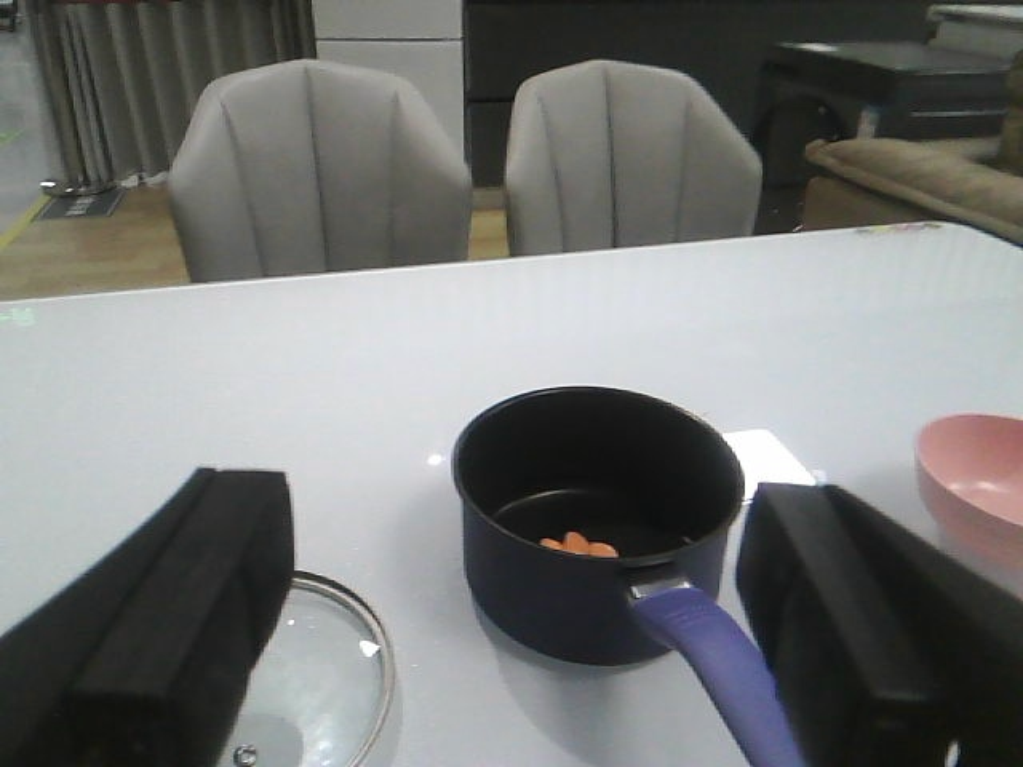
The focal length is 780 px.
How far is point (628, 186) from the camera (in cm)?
145.2
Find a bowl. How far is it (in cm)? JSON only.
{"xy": [967, 451], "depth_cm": 55.4}
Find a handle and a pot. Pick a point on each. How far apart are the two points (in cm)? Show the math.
Handle: pixel (683, 619), depth ~ 34.9 cm
Pot: pixel (616, 467), depth ~ 54.4 cm
Gap across the image ~ 3.7 cm
Depth gap = 54.4 - 34.9 = 19.5 cm
Total distance = sqrt(gap across the image**2 + depth gap**2) = sqrt(3.7**2 + 19.5**2) = 19.8 cm
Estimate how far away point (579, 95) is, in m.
1.411
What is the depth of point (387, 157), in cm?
133.6
